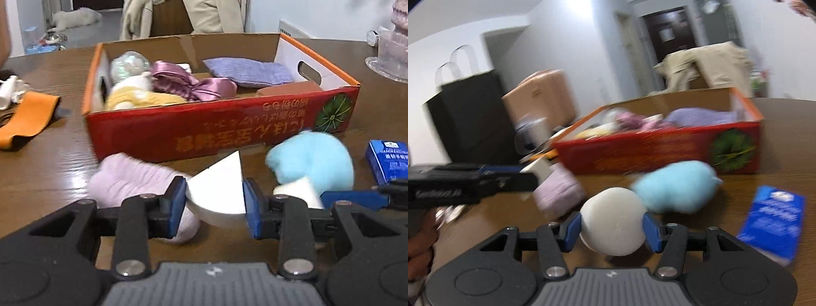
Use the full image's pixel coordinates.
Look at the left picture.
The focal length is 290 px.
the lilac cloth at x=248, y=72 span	6.0 inches
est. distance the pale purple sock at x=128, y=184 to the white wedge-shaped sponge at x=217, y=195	4.3 inches
